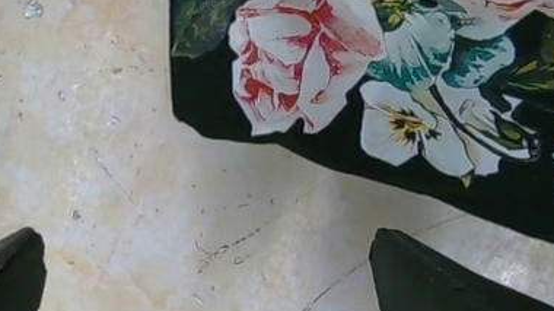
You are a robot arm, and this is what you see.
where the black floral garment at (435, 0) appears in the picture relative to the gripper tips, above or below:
Above.
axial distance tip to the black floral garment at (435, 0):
73 millimetres.
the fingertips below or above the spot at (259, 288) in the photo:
Above.
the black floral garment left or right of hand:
Right.
